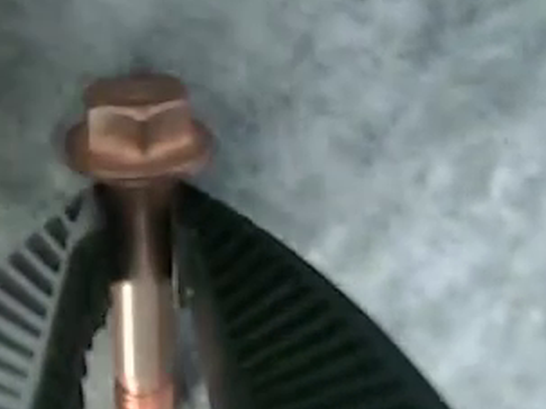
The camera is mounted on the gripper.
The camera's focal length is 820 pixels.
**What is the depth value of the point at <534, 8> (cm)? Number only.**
11.1

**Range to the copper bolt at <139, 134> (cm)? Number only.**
10.4

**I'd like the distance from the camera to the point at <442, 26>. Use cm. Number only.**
11.2

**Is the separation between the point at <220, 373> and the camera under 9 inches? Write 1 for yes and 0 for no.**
1

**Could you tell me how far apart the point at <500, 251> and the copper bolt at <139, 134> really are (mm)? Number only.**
58

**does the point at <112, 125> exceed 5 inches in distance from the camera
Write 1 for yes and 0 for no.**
0

